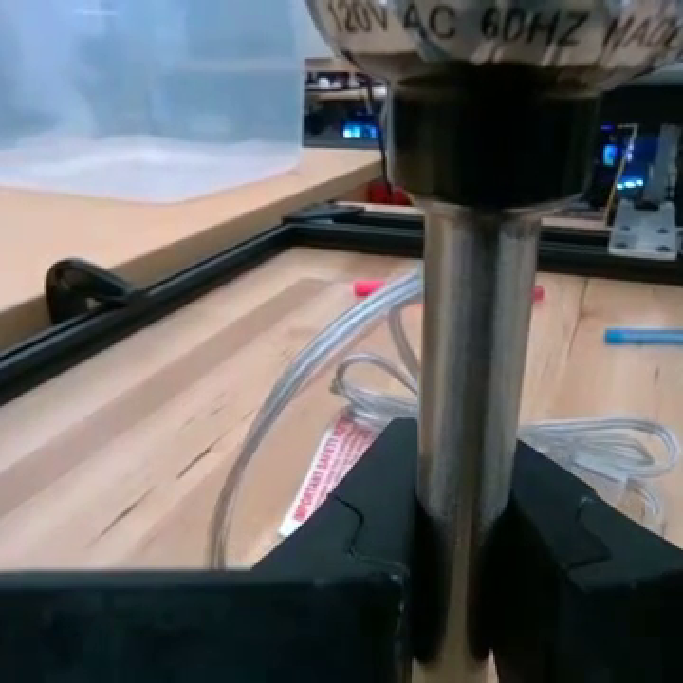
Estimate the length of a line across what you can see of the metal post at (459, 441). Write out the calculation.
Actual span ≈ 1.1 cm
Opposite edges: (421, 441), (515, 443)
Span in the image = √((515 - 421)² + (443 - 441)²) = 94 px
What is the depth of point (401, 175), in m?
0.065
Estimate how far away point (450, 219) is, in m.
0.063
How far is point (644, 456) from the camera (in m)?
0.267
